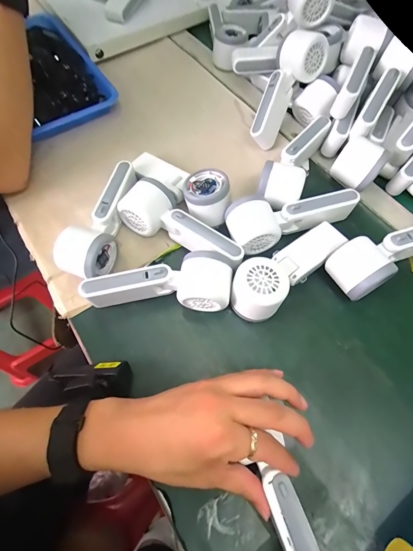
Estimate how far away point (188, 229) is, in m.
0.345
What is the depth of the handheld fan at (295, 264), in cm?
34.1
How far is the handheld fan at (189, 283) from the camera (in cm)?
34.4
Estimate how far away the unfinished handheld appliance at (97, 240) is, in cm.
37.5
